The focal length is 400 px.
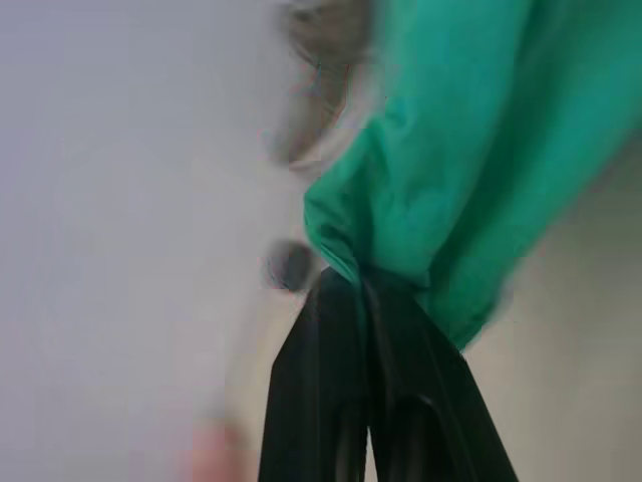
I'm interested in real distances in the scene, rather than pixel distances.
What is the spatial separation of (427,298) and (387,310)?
0.025 meters

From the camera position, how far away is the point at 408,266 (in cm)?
8.7

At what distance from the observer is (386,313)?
2.81 inches

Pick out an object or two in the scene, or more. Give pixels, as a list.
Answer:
- shorts [461,152]

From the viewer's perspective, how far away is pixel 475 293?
0.308ft

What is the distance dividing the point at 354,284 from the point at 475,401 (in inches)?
1.21

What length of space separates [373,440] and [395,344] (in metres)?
0.019

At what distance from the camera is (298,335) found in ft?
0.229

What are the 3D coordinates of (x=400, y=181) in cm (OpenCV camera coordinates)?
(1.7, -1.4, 8.8)

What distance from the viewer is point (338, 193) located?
90 mm

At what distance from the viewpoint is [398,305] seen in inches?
2.90

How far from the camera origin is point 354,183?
90mm

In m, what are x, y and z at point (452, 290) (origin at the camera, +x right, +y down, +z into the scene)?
(0.031, 0.011, 0.095)

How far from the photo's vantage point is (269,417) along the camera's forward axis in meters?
0.062
